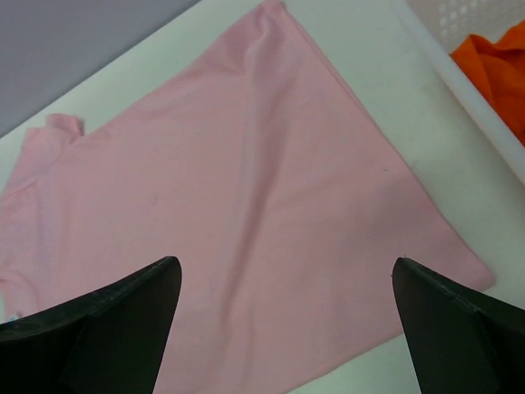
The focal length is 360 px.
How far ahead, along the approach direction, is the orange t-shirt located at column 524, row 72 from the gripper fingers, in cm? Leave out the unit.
22.5
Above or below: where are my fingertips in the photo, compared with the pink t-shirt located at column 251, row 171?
below
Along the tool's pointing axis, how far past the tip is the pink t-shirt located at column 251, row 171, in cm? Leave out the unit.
23.2
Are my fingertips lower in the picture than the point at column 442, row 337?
no
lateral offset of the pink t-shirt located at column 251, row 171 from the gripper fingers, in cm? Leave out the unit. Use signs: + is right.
-3.9
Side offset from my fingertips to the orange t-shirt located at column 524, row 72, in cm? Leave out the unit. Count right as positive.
22.0
